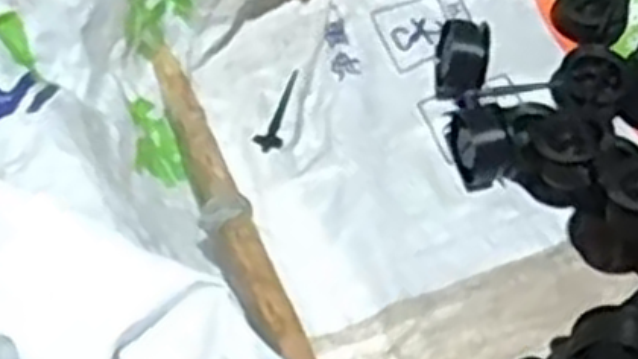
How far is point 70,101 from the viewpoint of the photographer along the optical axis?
0.692 meters

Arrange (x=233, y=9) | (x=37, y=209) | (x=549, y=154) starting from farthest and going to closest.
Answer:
(x=233, y=9)
(x=549, y=154)
(x=37, y=209)

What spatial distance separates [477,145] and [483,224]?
0.191 ft

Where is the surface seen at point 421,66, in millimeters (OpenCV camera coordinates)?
(81, -90, 859)

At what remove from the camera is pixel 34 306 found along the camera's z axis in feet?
1.547

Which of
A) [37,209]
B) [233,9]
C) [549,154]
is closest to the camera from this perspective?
[37,209]

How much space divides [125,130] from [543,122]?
0.292m

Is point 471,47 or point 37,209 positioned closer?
point 37,209

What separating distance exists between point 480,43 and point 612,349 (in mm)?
266

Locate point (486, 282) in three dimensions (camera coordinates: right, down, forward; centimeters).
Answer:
(11.9, 7.3, 76.8)

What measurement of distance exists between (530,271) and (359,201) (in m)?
0.132

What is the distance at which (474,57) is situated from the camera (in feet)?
2.663

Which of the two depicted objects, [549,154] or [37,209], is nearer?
[37,209]

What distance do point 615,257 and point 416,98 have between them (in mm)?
199

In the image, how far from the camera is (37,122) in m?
0.644

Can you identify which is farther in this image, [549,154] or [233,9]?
[233,9]

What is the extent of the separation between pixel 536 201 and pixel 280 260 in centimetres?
19.2

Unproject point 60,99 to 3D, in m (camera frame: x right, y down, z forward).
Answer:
(-0.155, -0.049, 0.685)

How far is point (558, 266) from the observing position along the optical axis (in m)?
0.762

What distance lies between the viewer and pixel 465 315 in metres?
0.747

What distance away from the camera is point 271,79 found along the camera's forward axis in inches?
33.72

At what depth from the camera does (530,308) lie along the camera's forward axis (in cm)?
74.7

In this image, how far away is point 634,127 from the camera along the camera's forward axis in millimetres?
824
